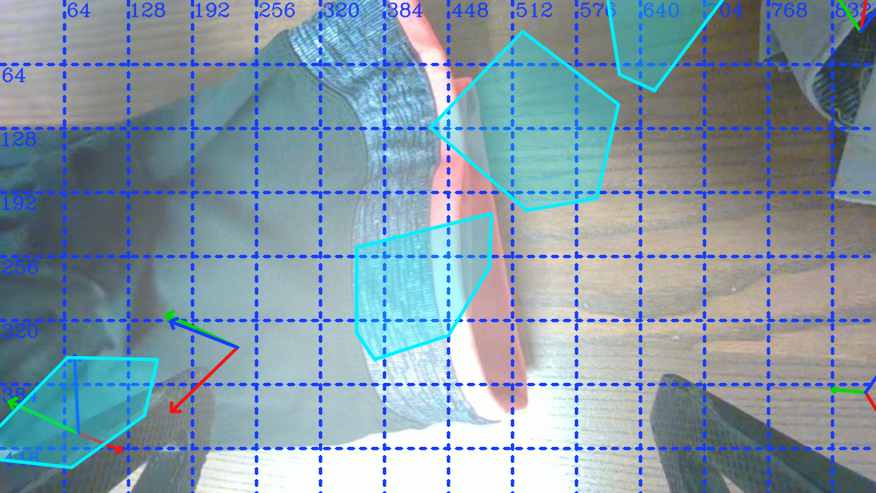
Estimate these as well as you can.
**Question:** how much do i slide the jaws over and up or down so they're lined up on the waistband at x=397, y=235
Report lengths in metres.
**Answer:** 0.014 m to the left, then 0.004 m up.

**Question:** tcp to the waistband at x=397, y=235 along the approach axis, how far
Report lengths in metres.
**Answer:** 0.085 m.

